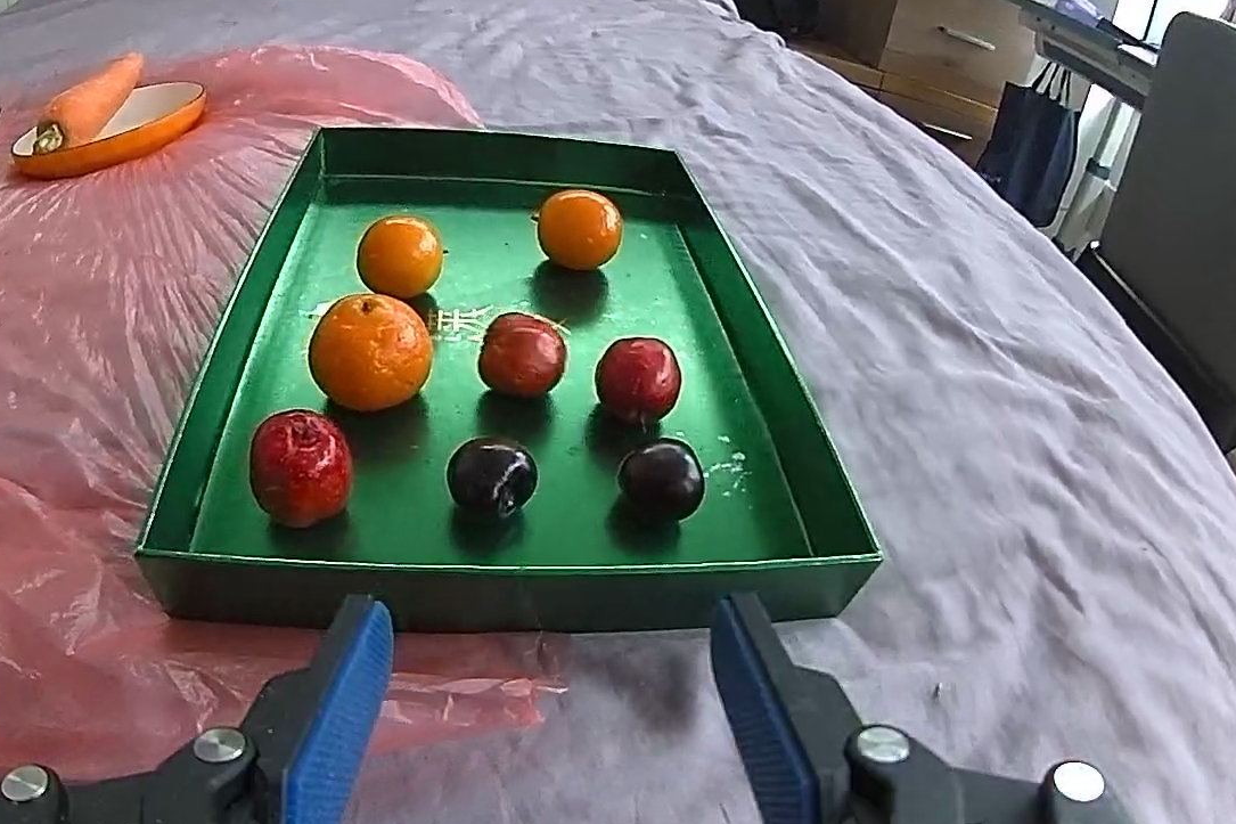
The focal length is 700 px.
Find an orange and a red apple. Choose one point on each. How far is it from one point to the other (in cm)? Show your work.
Orange: pixel (371, 348), depth ≈ 23.6 cm
Red apple: pixel (301, 471), depth ≈ 20.1 cm
Offset across the image ≈ 4.2 cm
Depth offset = 23.6 - 20.1 = 3.5 cm
Straight-line distance = √(offset across the image² + depth offset²) = √(4.2² + 3.5²) = 5.5 cm
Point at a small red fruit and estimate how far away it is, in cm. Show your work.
Position in the image: (523, 348)
Edges: (481, 345), (564, 367)
Size in the image = √((564 - 481)² + (367 - 345)²) = 86 px
Physical size ≈ 3.1 cm
Distance = focal length · physical size / size in the image = 700 · 3.1 / 86 = 25.2 cm
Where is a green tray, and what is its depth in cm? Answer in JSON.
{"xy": [776, 528], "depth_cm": 24.1}
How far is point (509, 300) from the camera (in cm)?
31.9
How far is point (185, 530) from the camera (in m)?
0.201
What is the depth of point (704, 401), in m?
0.285
